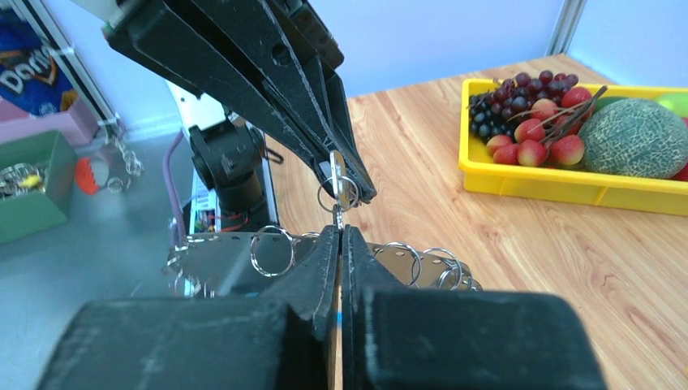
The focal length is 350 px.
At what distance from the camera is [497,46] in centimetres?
79.7

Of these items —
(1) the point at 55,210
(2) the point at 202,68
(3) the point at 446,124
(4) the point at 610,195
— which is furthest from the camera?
(3) the point at 446,124

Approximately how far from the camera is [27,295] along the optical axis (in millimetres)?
455

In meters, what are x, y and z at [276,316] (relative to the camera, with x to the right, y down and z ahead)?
(-0.007, 0.013, 0.037)

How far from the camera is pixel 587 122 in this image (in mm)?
480

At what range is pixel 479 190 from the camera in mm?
511

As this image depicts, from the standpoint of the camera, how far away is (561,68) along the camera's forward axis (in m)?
0.755

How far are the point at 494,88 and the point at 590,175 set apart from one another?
0.813 feet

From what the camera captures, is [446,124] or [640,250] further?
[446,124]

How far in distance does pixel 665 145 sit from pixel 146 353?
1.845 ft

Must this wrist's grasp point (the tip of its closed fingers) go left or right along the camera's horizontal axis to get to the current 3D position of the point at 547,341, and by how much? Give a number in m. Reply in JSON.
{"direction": "right", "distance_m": 0.025}

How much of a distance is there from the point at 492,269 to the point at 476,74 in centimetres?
50.5

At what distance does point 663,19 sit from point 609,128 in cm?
36.8

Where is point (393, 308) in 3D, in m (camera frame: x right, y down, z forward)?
(0.005, 0.011, 0.033)

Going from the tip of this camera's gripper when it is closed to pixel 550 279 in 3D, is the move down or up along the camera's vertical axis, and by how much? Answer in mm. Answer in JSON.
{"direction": "down", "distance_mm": 85}

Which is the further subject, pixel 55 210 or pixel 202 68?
pixel 55 210

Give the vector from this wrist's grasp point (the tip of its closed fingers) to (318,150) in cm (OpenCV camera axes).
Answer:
(-0.5, -3.8, 1.6)

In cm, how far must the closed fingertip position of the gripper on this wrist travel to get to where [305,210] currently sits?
37.7

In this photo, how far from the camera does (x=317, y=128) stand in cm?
15.9

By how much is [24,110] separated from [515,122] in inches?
33.54

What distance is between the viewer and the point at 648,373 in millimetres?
336

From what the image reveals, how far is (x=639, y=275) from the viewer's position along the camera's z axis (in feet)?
1.331

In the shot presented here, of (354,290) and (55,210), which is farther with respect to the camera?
(55,210)

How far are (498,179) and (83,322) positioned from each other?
0.515 metres

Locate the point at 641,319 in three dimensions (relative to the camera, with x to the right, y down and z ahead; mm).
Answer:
(323, 136, 370)

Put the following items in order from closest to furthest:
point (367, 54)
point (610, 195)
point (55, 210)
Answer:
point (610, 195) → point (55, 210) → point (367, 54)

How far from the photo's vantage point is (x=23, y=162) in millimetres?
628
